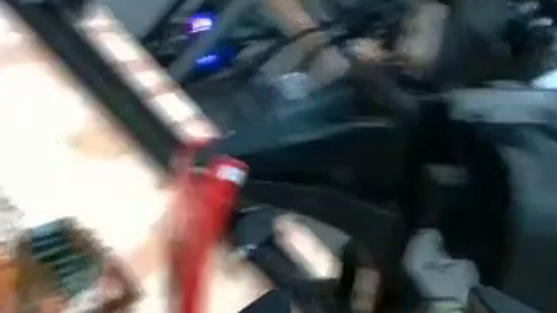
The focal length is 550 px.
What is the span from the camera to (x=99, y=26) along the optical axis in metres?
0.813

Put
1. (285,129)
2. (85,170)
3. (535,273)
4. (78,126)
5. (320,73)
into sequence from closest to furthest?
1. (535,273)
2. (285,129)
3. (85,170)
4. (78,126)
5. (320,73)

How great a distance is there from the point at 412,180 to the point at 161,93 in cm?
66.4

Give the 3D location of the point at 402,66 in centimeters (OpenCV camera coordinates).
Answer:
(4.6, -3.3, 20.5)

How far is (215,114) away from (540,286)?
2435 mm

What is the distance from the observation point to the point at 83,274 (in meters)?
0.394

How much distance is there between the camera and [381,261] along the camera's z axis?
206mm

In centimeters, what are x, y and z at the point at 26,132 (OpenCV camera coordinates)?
(-24.6, -2.1, 57.1)

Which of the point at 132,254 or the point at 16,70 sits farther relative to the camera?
the point at 16,70

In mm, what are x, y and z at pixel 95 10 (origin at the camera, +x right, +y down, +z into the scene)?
(-256, -203, 834)

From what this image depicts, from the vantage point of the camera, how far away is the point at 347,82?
0.220m

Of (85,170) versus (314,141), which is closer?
(314,141)

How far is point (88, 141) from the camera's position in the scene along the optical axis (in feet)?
2.078

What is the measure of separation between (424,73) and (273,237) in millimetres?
561

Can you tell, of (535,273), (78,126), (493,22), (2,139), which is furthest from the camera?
(78,126)

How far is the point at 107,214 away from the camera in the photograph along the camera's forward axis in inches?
22.63

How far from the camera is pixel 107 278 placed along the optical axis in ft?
1.369

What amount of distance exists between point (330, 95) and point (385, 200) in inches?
1.90

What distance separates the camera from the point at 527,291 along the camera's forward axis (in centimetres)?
16.3

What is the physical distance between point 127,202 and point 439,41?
0.480 meters

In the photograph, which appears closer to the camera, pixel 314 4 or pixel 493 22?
pixel 493 22

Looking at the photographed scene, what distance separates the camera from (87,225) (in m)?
0.542

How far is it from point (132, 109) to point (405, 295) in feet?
1.843
